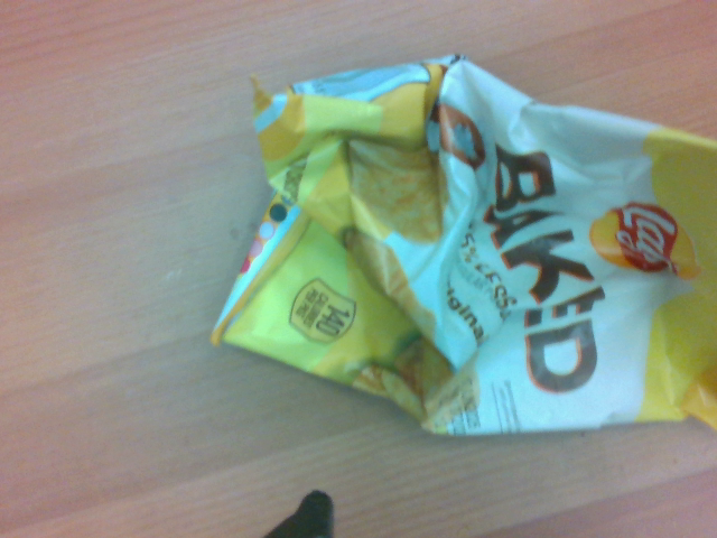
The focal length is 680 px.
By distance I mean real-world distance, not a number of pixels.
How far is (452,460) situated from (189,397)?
0.085 meters

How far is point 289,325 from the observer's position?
7.72 inches

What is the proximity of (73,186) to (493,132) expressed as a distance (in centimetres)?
13.1

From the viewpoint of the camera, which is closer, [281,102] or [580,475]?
[281,102]

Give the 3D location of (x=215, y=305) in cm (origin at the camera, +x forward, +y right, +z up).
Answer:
(21.4, -4.5, -1.4)

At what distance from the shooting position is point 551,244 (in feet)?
0.605

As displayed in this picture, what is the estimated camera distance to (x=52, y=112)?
0.702 ft

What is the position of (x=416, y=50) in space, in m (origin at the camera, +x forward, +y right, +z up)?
(0.223, 0.018, 0.069)

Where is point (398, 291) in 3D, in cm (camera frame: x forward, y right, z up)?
(16.6, 0.9, -0.7)

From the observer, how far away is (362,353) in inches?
7.75

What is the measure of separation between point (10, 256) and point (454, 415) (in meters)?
0.144

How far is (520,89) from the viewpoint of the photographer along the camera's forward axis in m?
0.220

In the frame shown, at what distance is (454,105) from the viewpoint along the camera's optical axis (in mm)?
171

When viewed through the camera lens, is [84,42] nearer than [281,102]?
No

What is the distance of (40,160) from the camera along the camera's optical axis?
0.700 ft

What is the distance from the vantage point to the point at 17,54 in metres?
0.213

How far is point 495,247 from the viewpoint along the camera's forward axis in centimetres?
18.6

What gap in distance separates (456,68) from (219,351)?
111mm

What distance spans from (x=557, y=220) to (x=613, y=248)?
0.055ft

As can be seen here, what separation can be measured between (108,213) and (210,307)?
4.4 cm

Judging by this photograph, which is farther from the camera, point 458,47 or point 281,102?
point 458,47
